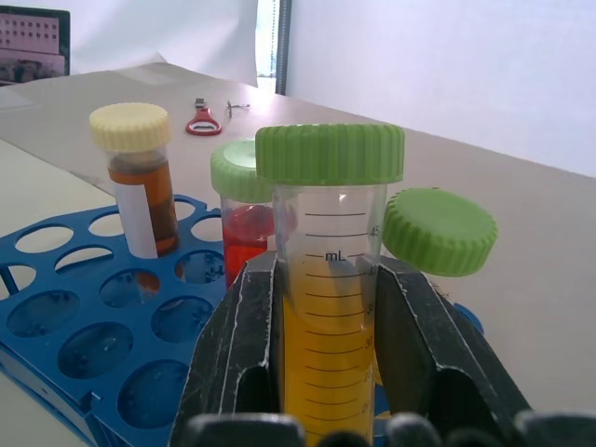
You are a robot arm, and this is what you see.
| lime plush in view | False. |
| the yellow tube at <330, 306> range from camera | 85 mm. |
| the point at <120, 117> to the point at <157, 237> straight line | 63 mm. |
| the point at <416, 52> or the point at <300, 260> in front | The point at <300, 260>. |
